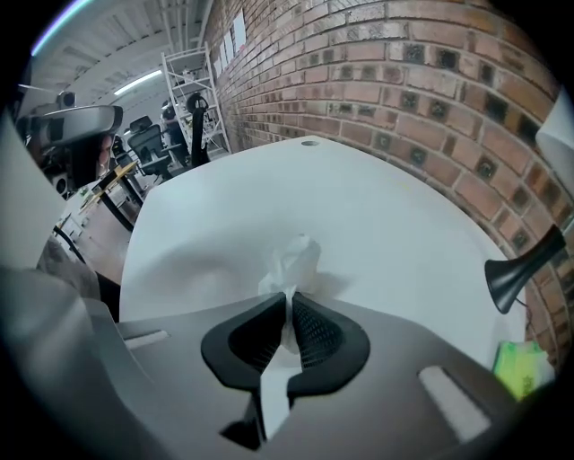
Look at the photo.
From the camera, how far is the white table seen at [387, 216] in mm? No need to be exact. Leave out the unit.
=> 171
The spot at pixel [259, 194]: more than 90 mm from the lens or not? Write 1 for yes and 0 for no.
=> 1
Estimate the camera's range to the spot at pixel [337, 150]. Report lengths in mm. No need to be exact. Leave out the unit.
=> 346
Nearer to camera: the spot at pixel [359, 252], or the spot at pixel [332, 181]?
=> spot at pixel [359, 252]
So how far away from us is the spot at pixel [367, 243] in this picture in mm? No need to be exact. Leave out the unit.
=> 144
So is the spot at pixel [225, 297] further from the camera than 280 mm, would you say? Write 1 for yes and 0 for no.
=> 0
Estimate how far from the lens the spot at pixel [326, 127] is. Report lengths in mm. No need to be exact. Leave out the unit.
=> 415
